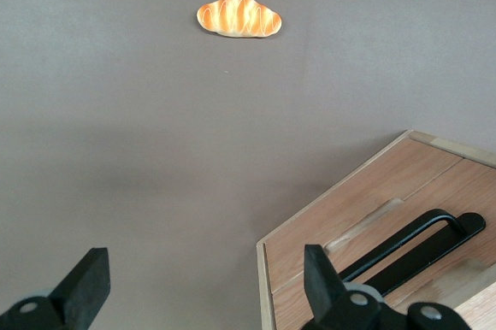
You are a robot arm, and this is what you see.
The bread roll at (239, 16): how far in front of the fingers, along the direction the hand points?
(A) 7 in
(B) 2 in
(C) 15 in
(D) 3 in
(C)
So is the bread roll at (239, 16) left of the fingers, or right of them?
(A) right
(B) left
(A)
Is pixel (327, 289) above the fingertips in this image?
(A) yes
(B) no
(B)
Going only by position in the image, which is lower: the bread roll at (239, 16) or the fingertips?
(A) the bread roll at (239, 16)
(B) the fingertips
(B)
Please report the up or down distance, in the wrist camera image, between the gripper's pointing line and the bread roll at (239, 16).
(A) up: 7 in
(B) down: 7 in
(A)
